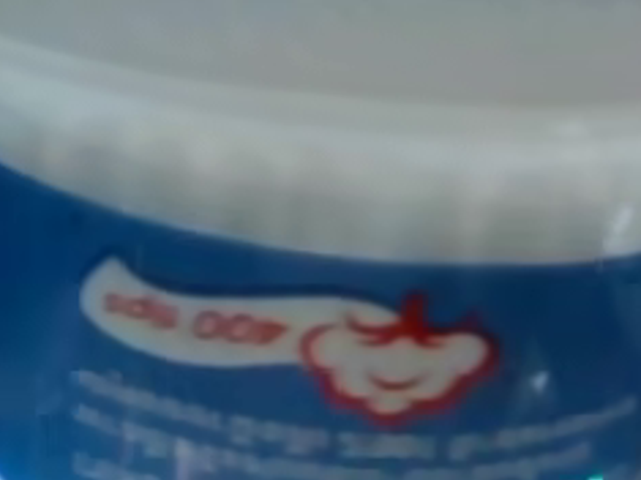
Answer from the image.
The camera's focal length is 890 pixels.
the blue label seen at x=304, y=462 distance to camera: 7.5 centimetres.
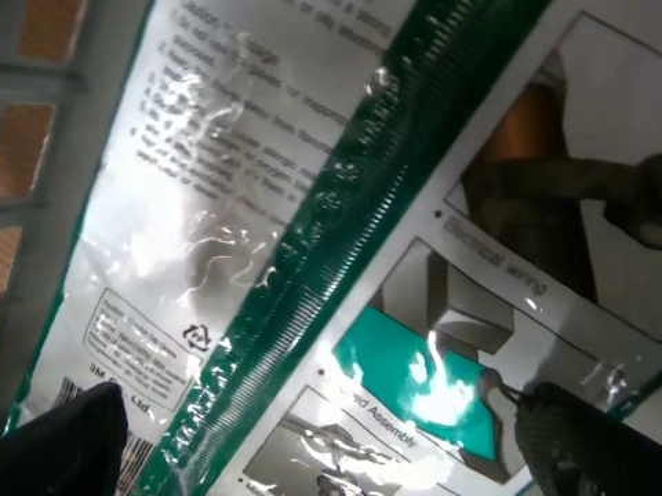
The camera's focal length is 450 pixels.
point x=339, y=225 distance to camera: 9.9 centimetres.
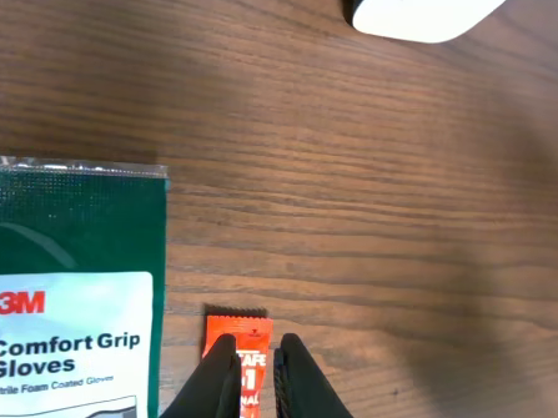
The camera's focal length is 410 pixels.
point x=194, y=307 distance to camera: 19.0 centimetres.
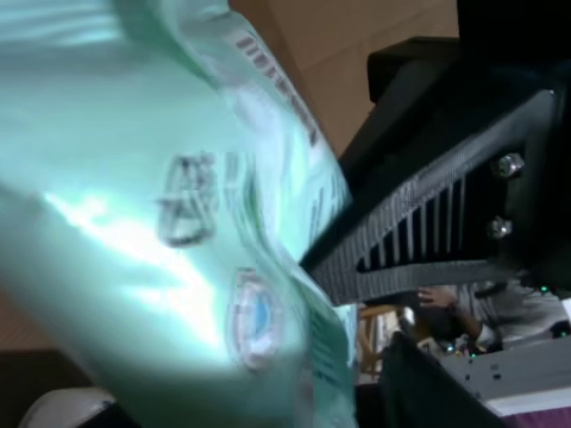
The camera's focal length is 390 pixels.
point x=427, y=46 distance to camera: 12.0 centimetres.
